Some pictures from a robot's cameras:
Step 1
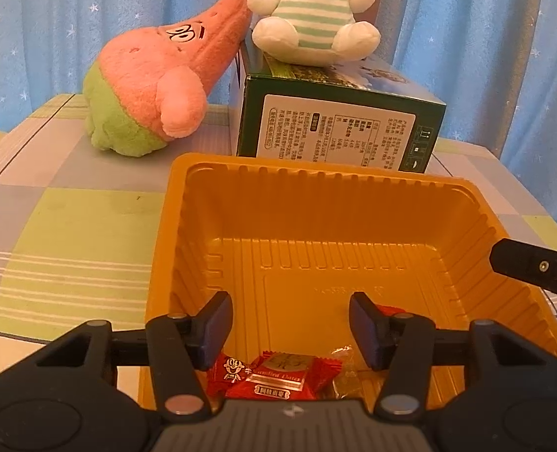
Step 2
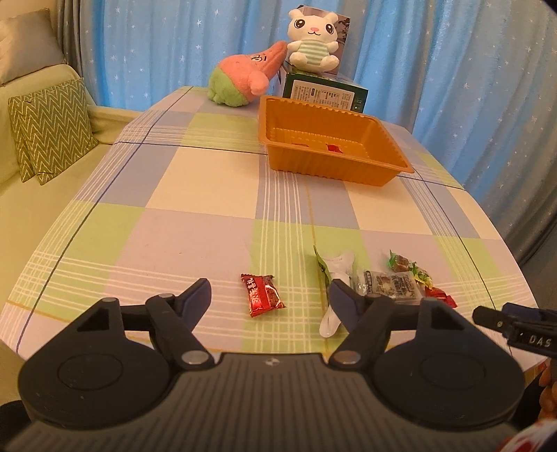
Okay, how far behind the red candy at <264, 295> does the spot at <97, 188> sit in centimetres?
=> By about 8.8 cm.
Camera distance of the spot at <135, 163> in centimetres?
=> Roughly 38.7 cm.
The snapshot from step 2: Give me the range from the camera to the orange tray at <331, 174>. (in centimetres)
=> Roughly 43.2 cm from the viewpoint.
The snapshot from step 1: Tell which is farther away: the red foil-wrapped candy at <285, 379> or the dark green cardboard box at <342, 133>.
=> The dark green cardboard box, by depth.
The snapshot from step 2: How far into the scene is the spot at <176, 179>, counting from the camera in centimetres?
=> The spot at <176, 179> sits about 37.2 cm away.
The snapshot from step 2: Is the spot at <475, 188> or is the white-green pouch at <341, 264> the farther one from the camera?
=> The farther one is the spot at <475, 188>.
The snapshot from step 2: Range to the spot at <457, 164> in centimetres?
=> Its depth is about 86.6 cm.
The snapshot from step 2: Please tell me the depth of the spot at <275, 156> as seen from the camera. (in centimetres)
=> The camera is 40.4 cm from the spot at <275, 156>.
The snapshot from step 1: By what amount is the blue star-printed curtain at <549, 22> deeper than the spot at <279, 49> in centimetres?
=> About 18.3 cm further away.
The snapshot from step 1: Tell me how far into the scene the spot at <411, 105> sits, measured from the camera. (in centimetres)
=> 33.3 cm, roughly.
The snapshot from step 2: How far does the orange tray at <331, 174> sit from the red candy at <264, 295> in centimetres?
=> Approximately 26.7 cm.
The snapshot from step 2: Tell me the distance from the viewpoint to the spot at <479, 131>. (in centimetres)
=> 75.9 cm from the camera.
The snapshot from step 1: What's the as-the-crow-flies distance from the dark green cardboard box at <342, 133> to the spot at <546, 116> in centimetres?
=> roughly 61.9 cm
